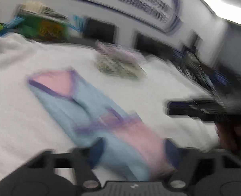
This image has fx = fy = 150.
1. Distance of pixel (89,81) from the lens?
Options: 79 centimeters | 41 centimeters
41 centimeters
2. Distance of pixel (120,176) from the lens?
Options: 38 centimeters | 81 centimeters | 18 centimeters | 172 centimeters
18 centimeters
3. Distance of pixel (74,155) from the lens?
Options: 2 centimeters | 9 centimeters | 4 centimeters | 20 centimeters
9 centimeters
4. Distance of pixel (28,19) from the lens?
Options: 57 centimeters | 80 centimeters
57 centimeters
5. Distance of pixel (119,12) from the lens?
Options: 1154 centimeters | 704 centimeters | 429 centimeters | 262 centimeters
262 centimeters
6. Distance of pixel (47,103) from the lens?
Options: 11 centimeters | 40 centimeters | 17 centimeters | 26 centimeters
26 centimeters
